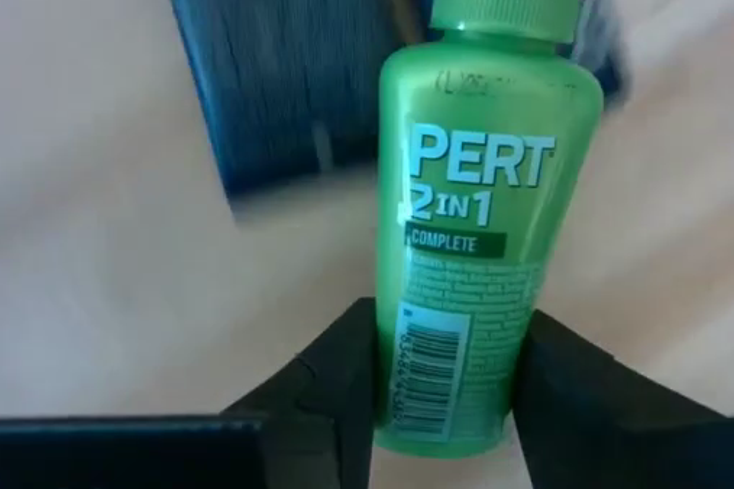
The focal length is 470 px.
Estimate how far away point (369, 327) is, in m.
0.09
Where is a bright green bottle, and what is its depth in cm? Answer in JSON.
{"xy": [490, 104], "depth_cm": 6.8}
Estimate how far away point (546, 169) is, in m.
0.07
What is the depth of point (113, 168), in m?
0.11
